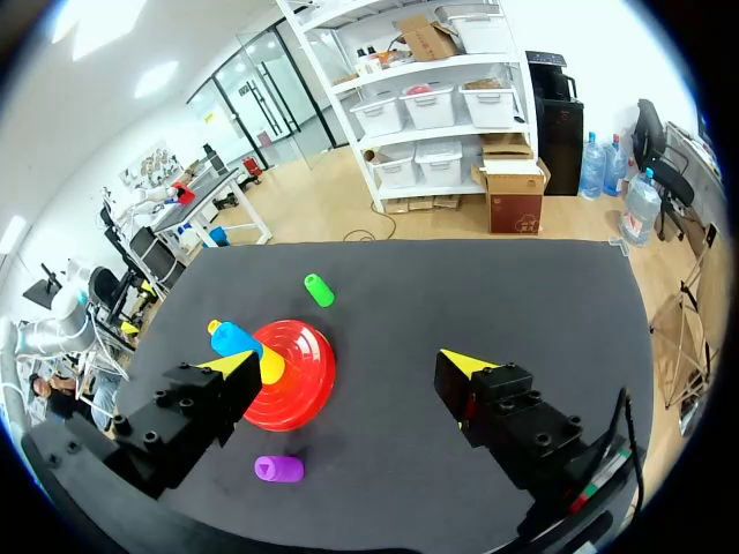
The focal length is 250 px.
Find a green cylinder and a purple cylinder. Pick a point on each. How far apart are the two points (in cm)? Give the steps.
Green cylinder: at (318, 289), depth ≈ 36.4 cm
Purple cylinder: at (280, 466), depth ≈ 19.0 cm
Gap in the image plane ≈ 18.5 cm
Depth gap = 36.4 − 19.0 = 17.4 cm
Total distance = √(gap in the image plane² + depth gap²) = √(18.5² + 17.4²) = 25.4 cm
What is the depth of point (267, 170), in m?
4.256
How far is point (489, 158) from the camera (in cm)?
115.7
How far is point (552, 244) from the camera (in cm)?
29.0
